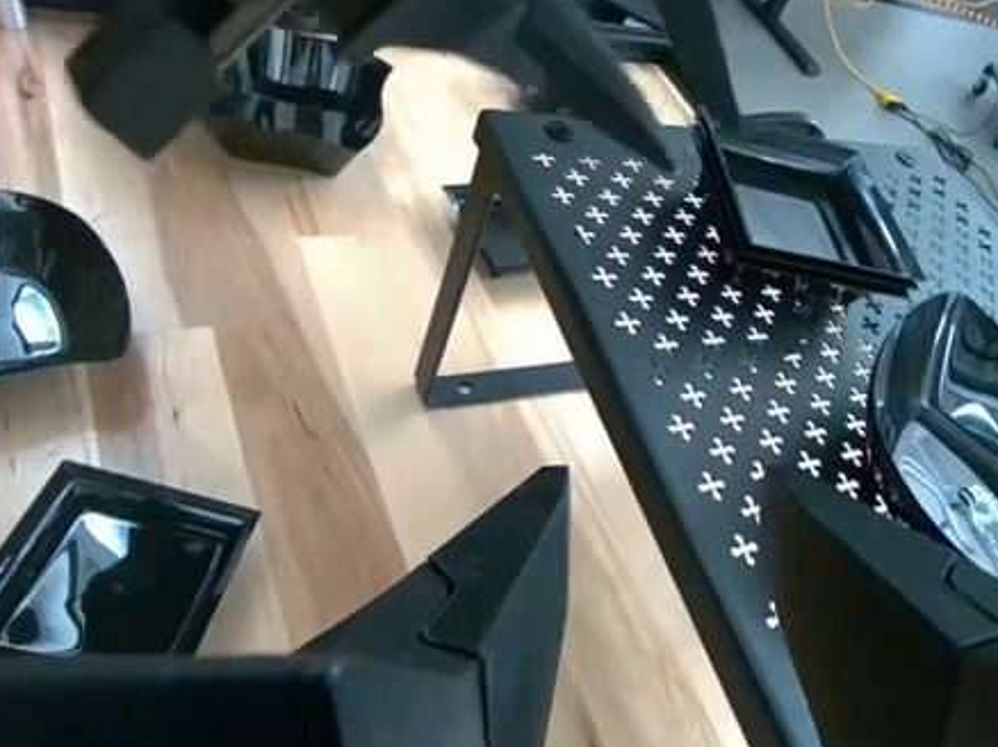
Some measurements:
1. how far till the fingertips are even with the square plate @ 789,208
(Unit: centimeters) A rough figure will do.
15 centimeters more.
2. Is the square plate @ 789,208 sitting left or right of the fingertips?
For the square plate @ 789,208, it's right.
